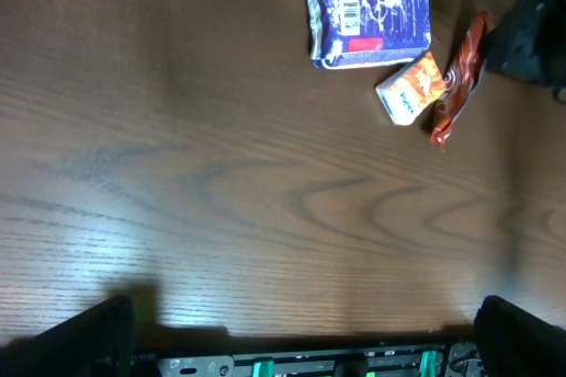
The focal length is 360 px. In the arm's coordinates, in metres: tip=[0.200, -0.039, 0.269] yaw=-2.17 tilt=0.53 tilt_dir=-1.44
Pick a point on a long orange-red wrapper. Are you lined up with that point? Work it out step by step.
Long orange-red wrapper: at (461, 78)
Where the gripper would land: (188, 193)
Error right in the image ≈ 0.315 m
Error up in the image ≈ 0.131 m
Image right, in the arm's axes = (cos(yaw), sin(yaw)) = (cos(-2.17), sin(-2.17)) = (-0.564, -0.826)
Image up, in the arm's axes = (-sin(yaw), cos(yaw)) = (0.826, -0.564)
Move = error right · image right + error up · image up = 0.315 · (-0.564, -0.826) + 0.131 · (0.826, -0.564) = (-0.069, -0.334) m
New position = tip + move = (0.200, -0.039) + (-0.069, -0.334) = (0.131, -0.373) m
Distance to move = √((-0.069)² + (-0.334)²) = 0.341 m
Lined up (within 0.02 m)? 0.341 ≥ 0.02, so no
